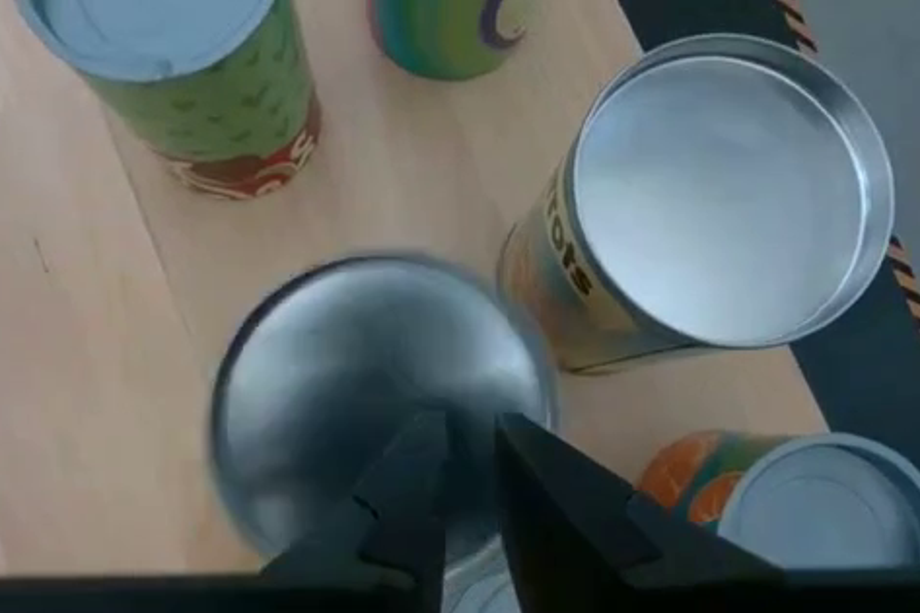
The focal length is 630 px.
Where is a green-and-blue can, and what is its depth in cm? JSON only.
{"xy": [454, 22], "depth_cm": 19.9}
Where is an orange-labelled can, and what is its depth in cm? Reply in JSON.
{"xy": [804, 508], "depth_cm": 16.7}
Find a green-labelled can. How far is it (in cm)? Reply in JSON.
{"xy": [191, 71], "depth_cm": 14.6}
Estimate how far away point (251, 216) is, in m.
0.225
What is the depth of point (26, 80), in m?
0.380
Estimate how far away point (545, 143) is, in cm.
23.0
